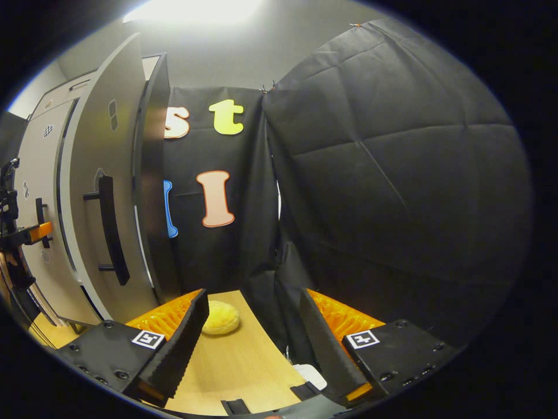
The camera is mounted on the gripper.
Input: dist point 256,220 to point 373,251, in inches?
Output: 26 inches
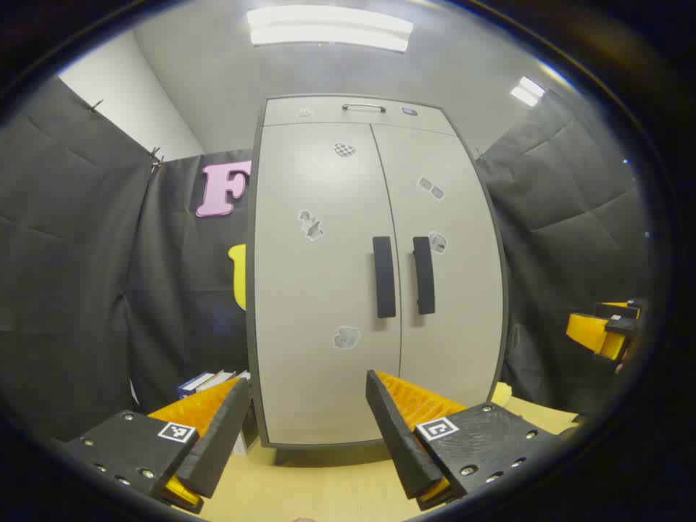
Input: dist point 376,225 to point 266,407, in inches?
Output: 17 inches
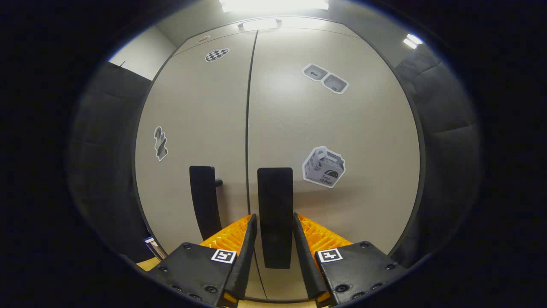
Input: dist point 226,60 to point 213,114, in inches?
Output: 5 inches
